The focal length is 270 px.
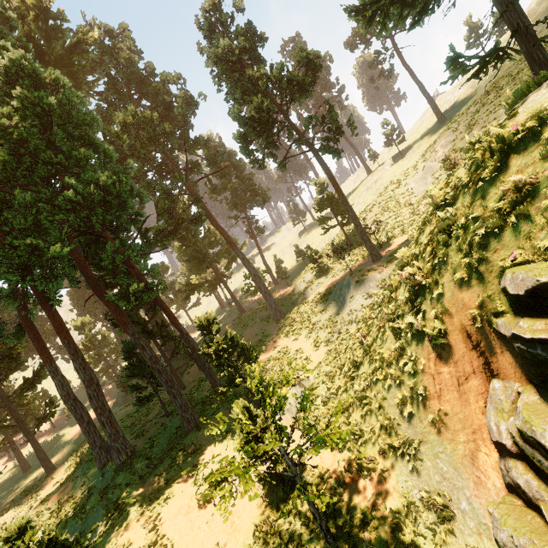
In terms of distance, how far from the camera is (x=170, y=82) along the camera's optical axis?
92.2 ft

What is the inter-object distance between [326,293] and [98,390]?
1793 centimetres

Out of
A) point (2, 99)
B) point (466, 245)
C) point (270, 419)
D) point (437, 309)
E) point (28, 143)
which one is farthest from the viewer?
point (2, 99)

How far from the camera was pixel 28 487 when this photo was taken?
25938 mm

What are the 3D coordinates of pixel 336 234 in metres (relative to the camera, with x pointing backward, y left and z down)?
(-38.84, -8.92, -5.64)

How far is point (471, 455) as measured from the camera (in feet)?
20.5

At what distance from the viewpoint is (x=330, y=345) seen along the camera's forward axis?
56.5ft

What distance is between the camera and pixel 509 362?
18.1 feet

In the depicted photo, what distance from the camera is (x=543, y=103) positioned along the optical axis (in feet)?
16.6

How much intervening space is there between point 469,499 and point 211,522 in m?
8.80

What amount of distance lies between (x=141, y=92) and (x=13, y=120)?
68.6 feet

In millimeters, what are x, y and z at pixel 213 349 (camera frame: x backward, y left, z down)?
(-14852, 3272, 4107)

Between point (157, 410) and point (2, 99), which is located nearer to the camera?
point (2, 99)

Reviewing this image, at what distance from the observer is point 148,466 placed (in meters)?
15.0

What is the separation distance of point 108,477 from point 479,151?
2283cm

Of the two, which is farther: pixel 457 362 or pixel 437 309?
pixel 437 309

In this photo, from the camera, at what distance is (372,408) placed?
32.4 feet

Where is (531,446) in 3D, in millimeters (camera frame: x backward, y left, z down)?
(-4469, -4196, 2814)

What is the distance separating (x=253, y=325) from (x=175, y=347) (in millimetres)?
9257

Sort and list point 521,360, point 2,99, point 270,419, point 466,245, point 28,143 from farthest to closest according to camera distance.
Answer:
1. point 2,99
2. point 28,143
3. point 270,419
4. point 466,245
5. point 521,360

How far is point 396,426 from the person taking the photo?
28.2 ft

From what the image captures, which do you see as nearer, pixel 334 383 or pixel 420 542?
pixel 420 542

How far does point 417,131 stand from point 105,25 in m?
49.2
